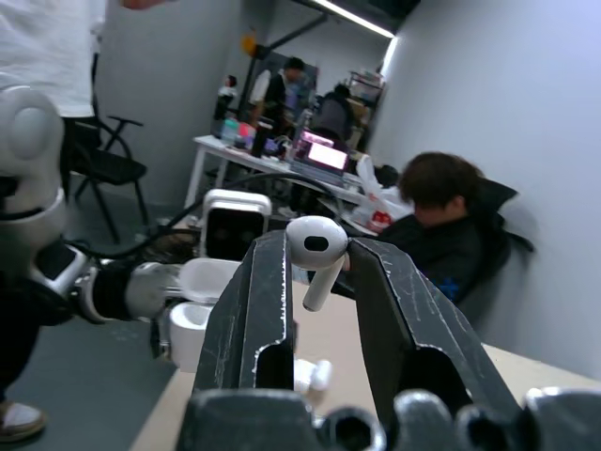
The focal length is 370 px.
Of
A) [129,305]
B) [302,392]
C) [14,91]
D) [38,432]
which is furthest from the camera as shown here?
[38,432]

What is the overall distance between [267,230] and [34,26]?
0.826 meters

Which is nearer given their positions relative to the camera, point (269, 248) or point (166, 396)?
point (269, 248)

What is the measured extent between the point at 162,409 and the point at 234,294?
36.5 centimetres

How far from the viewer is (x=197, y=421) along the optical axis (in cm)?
4.4

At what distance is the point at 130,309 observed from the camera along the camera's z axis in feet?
1.107

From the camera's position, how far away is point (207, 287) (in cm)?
17.5

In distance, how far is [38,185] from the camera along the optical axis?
28.7 centimetres

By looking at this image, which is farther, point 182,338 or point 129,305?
point 129,305

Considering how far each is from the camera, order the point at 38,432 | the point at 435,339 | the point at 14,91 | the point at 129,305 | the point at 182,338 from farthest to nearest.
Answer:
1. the point at 38,432
2. the point at 129,305
3. the point at 14,91
4. the point at 182,338
5. the point at 435,339

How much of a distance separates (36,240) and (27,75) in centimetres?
64.3

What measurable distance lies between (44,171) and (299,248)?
26.7 cm

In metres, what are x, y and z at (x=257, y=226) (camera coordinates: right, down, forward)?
(-0.026, 0.001, 0.251)

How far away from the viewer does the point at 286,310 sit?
2.50 inches

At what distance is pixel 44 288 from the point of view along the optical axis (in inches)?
13.15

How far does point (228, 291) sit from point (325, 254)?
0.141 feet

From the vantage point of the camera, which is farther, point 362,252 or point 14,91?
point 14,91

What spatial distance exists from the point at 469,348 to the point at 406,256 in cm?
2.4

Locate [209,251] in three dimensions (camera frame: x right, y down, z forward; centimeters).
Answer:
(-5.9, 1.8, 25.5)

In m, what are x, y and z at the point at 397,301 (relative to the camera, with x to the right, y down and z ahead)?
(0.018, 0.014, 0.066)

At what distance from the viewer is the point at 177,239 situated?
0.322 metres

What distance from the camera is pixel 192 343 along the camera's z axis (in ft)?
0.555

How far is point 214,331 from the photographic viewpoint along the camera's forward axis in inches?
2.46
